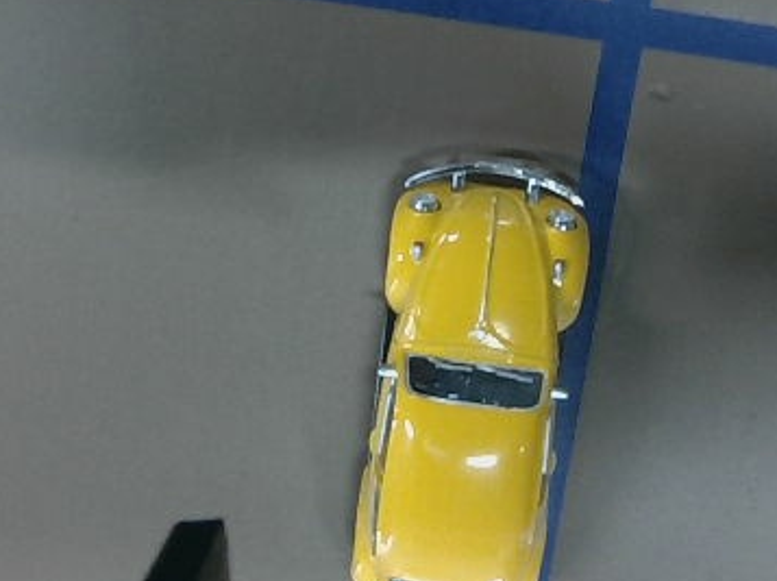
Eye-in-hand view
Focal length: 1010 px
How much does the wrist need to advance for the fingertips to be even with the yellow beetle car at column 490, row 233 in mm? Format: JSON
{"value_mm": 75}
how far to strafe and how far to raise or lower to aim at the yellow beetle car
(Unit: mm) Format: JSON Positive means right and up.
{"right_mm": -4, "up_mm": 37}
